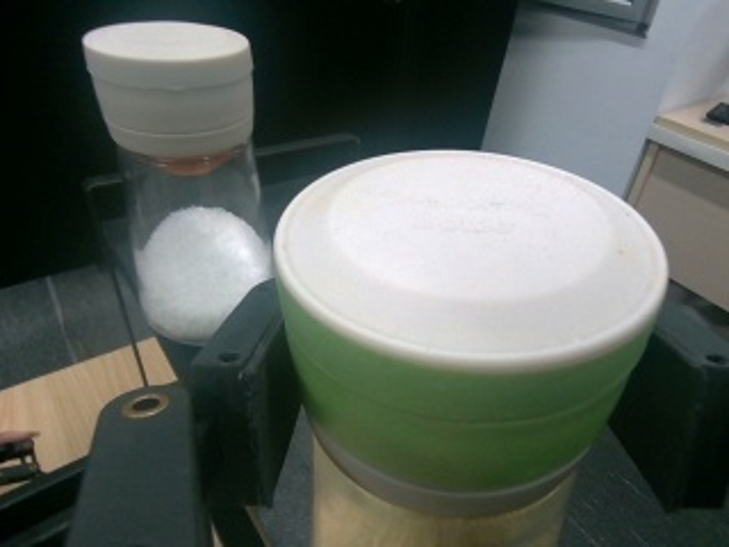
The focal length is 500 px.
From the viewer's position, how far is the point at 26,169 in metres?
1.203

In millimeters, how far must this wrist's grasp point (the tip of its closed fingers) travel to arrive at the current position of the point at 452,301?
48

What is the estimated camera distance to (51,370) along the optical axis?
4.606 ft

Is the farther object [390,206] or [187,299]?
[187,299]

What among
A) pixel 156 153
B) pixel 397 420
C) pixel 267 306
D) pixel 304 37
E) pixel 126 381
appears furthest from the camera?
pixel 304 37

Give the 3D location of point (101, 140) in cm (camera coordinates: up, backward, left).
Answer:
(32.2, -124.0, 63.1)

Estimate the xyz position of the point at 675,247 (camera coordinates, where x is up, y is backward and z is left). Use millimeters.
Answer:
(69, -1249, -825)

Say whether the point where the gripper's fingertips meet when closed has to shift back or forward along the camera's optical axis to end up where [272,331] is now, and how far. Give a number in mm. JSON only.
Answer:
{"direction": "back", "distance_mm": 27}

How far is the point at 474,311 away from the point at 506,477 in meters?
0.026

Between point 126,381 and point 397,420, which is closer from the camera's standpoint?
point 397,420

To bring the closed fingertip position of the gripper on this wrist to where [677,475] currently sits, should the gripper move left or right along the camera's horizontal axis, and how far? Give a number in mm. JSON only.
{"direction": "right", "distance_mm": 32}

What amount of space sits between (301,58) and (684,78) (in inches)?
36.18

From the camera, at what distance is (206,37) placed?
0.538ft

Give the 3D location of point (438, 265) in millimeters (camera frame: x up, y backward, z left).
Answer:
(1, -69, -11)

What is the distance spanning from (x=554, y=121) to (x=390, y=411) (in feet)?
4.825

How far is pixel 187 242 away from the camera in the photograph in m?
0.196

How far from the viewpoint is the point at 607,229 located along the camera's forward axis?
75 mm

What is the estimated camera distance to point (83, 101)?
117.2cm

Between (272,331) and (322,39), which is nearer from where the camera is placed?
(272,331)

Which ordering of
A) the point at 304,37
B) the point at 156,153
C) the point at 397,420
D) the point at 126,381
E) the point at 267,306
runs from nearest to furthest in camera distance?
the point at 397,420, the point at 267,306, the point at 156,153, the point at 126,381, the point at 304,37

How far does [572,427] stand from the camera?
6.7 cm

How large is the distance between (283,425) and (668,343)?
6.6 cm

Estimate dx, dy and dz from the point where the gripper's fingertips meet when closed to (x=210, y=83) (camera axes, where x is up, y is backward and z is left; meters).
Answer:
(0.065, -0.043, 0.064)

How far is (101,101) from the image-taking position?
0.164 metres

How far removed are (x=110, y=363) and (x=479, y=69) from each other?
1154mm

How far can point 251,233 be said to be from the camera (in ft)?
0.685

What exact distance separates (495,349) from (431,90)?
1383mm
